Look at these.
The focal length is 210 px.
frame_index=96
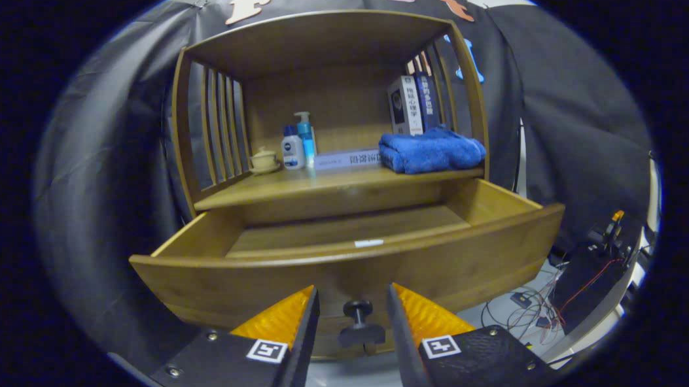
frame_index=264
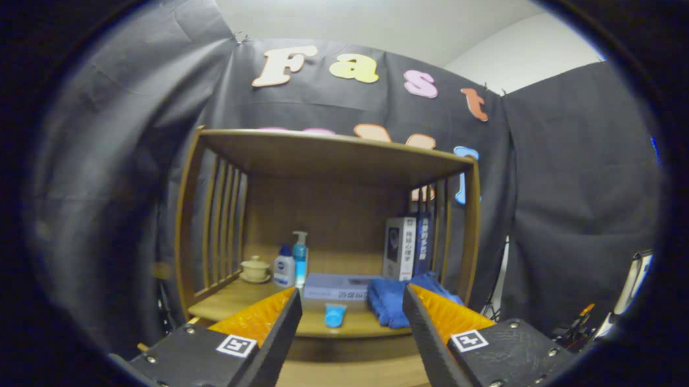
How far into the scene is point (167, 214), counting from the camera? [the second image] 0.56 meters.
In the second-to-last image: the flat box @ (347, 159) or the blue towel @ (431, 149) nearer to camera The blue towel.
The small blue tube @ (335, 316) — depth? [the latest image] 0.32 meters.
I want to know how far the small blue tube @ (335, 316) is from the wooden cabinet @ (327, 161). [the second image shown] 0.37 meters.
